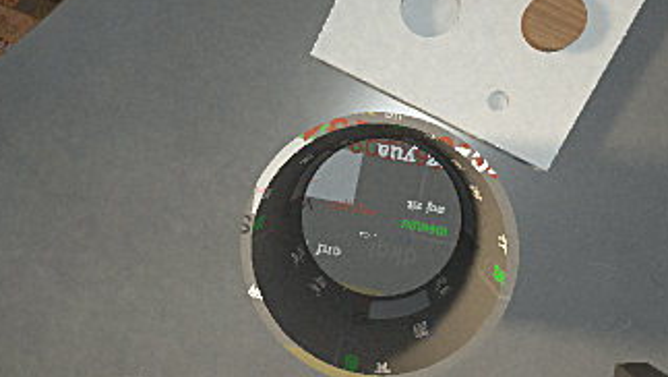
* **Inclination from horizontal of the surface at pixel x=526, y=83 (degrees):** 0
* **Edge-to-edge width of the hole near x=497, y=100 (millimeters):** 10
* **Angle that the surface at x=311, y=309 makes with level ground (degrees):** 90
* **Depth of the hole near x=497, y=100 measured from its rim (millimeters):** 4
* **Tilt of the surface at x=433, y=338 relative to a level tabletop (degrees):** 90
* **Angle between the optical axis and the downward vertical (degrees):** 7
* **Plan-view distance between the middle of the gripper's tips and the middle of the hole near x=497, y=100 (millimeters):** 91
